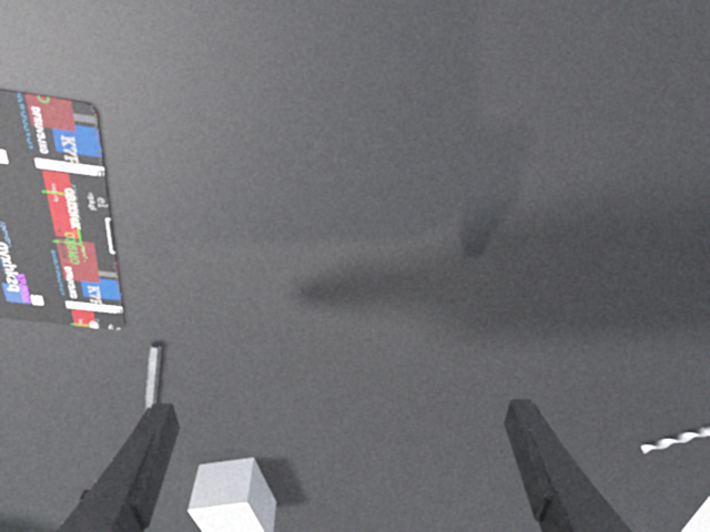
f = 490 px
What's the as-the-crow-flies distance from the block at pixel (232, 498) to the card at pixel (56, 215)? I need it in cm. -> Around 14.2 centimetres.
Quick check: how far is the surface at (632, 6) from the surface at (381, 480)? I need it in cm. -> 22.4 centimetres
Find the real distance, not the image one, between the surface at (514, 99) and the surface at (591, 388). I need it in cm. -> 13.8 centimetres or so.
Report the depth value at the card at pixel (56, 215). I need it in cm. -> That's 15.7 centimetres.
Find the distance between the surface at (381, 480) and the camera. I need it in cm. -> 25.1 centimetres from the camera.
Give me the depth of the block at pixel (232, 498). I need it in cm. -> Roughly 22.1 centimetres from the viewpoint.
Is distance camera to the surface at (699, 255) smaller than 33 centimetres? Write 1 for yes and 0 for no. -> 1
Measure how far the surface at (626, 61) and the surface at (495, 188) are from each other. I need it in cm. -> 4.9 centimetres or so.
